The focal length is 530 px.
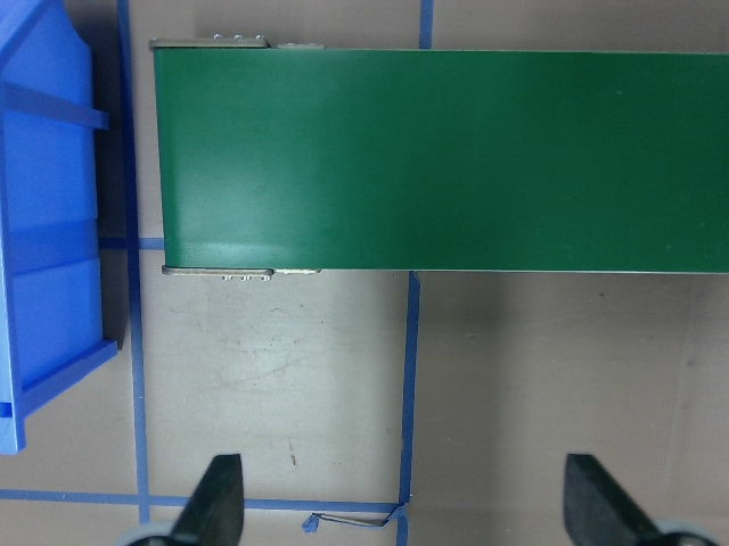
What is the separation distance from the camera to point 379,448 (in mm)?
479

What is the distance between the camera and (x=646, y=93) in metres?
0.363

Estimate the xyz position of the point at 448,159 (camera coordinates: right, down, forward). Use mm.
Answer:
(56, -81, 370)

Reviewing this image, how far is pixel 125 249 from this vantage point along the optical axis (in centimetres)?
45.0

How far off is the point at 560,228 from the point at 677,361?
194 millimetres

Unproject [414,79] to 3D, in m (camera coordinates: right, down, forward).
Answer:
(0.032, -0.134, 0.361)

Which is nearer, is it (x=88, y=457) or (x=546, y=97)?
(x=546, y=97)

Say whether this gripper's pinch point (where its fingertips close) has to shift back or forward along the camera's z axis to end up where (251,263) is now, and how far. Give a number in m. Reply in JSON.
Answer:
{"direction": "forward", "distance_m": 0.221}

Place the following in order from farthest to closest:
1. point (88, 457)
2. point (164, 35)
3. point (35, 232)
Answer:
point (88, 457) → point (164, 35) → point (35, 232)

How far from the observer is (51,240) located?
1.230 ft

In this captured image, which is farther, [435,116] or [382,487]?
[382,487]

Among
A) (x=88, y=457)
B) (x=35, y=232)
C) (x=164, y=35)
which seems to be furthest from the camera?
(x=88, y=457)

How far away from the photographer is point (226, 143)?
0.368m

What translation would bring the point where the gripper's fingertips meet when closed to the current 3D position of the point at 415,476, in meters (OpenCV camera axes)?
(0.031, 0.126, 0.322)

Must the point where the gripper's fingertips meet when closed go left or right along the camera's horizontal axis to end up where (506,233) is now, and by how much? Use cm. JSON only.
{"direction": "right", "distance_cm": 8.7}

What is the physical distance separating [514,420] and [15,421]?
0.381m

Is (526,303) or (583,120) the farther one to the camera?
(526,303)

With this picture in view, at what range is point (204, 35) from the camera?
1.382ft

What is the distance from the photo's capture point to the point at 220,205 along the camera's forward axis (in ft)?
1.231

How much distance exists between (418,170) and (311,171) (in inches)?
2.96

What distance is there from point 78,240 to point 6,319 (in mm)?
108

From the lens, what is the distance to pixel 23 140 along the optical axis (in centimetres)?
33.5

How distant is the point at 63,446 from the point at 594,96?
528 mm

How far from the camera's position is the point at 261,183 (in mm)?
373

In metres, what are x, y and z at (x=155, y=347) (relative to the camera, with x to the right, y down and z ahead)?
(-0.186, 0.064, 0.464)

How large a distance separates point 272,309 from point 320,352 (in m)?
0.056

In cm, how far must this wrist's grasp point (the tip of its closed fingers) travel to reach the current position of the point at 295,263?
23.9
